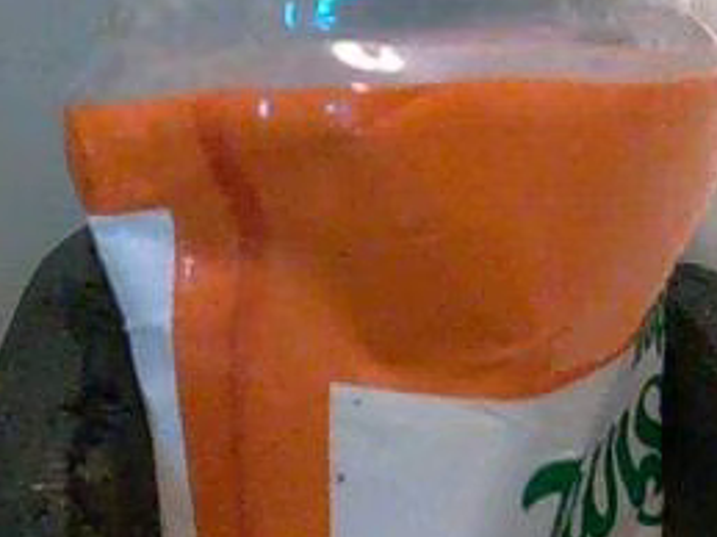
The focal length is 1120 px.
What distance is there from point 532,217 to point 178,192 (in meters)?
0.019

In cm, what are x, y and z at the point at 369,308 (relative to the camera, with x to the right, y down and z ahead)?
(0.1, 0.2, 6.2)

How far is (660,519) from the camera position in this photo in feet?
0.256

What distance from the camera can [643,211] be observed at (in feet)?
0.214

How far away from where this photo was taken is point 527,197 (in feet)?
0.198

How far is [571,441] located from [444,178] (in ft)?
0.064

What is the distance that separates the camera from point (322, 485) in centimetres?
6.6

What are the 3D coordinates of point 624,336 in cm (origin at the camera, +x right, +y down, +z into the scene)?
(1.6, 0.4, 6.8)

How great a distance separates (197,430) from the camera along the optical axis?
0.215 feet

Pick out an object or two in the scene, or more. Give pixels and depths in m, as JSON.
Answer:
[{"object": "bottle", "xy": [391, 380], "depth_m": 0.064}]

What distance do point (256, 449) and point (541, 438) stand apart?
0.054 feet

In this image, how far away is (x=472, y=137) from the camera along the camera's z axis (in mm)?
58

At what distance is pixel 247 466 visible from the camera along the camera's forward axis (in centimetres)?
6.6

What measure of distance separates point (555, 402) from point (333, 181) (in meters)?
0.019

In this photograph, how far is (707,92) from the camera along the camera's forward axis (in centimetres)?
6.6
